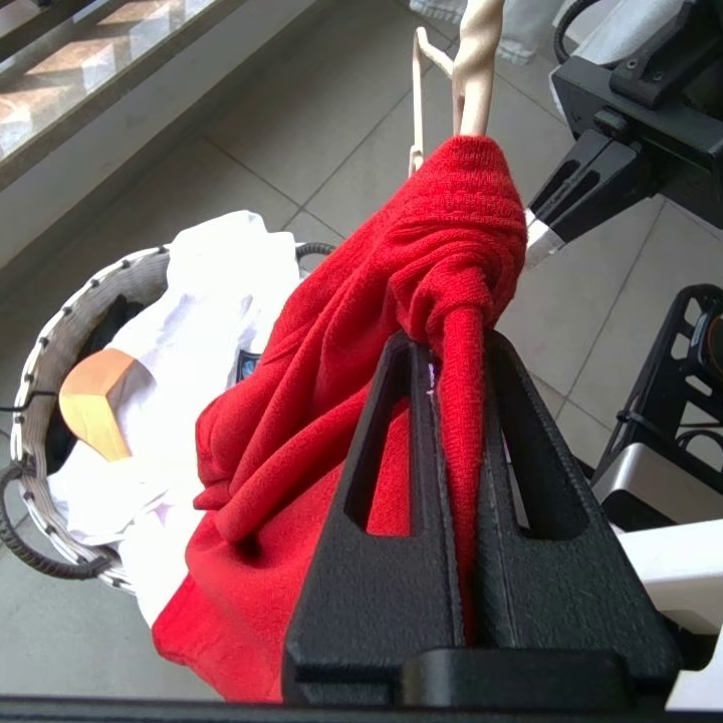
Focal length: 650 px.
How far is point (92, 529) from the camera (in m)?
0.633
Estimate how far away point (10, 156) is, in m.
0.838
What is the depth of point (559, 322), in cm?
129.7
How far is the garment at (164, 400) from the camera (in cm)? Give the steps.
True size ≈ 38.2 cm
Opposite edges: (109, 544), (238, 211)
Size in pixels = √((238 − 109)² + (544 − 211)²) = 357 px
Depth = focal length × true size ÷ size in pixels = 650 × 38.2 ÷ 357 = 69.6 cm
